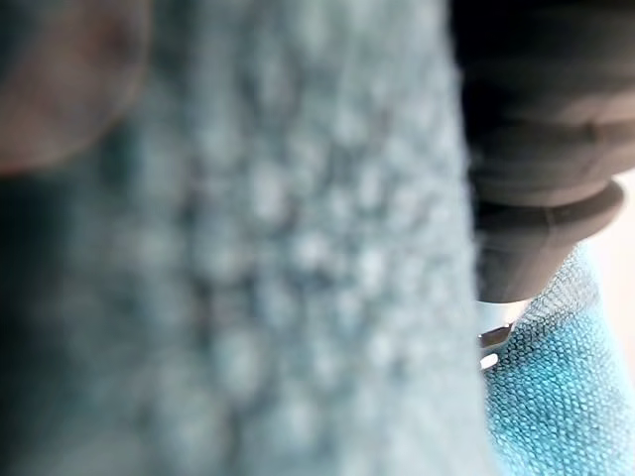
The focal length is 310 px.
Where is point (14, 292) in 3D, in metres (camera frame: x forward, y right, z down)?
(0.025, -0.025, 0.003)

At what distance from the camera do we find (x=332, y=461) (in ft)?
0.119

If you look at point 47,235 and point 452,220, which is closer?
point 47,235

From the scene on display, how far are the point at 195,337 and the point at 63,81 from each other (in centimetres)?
2.6

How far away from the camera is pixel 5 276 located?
0.025 meters

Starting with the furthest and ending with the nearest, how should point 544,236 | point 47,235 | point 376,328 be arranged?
point 544,236 → point 376,328 → point 47,235

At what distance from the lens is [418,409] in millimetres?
40

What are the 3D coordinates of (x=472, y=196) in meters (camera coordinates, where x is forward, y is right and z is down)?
(0.069, 0.033, -0.013)

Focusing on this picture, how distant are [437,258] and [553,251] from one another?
3.4 cm

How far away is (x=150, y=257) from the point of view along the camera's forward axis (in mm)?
29

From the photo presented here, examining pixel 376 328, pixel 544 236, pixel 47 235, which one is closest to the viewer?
pixel 47 235

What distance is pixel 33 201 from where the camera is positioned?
0.025 meters

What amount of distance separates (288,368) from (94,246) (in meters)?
0.021

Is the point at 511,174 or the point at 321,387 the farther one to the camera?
the point at 511,174

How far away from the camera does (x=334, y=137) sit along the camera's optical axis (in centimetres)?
3.7

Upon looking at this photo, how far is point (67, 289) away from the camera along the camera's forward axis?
26 mm

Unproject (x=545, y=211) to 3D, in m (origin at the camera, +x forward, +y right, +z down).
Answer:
(0.067, 0.047, -0.009)

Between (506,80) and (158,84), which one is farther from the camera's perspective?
(506,80)

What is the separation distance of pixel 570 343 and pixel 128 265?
0.116 m

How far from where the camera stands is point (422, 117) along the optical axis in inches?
1.85

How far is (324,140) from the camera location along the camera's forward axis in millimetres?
37
